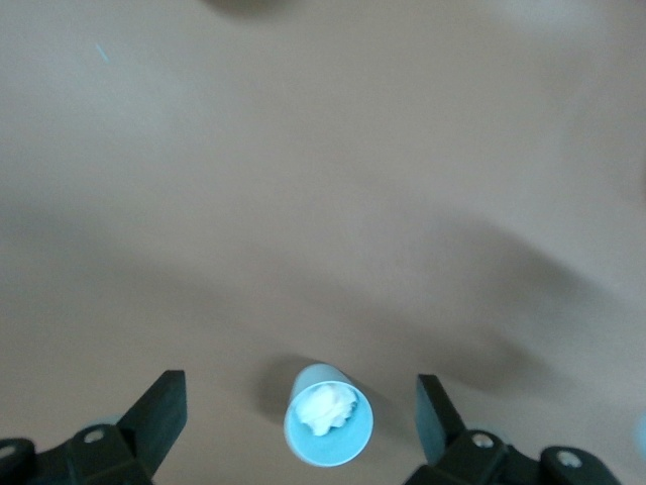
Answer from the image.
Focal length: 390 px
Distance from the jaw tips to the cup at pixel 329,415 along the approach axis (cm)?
21.2 cm or so.
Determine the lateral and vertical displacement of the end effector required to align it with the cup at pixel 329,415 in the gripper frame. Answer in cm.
To center the cup at pixel 329,415 on the tool axis, the gripper moves 1.3 cm right and 12.4 cm down.
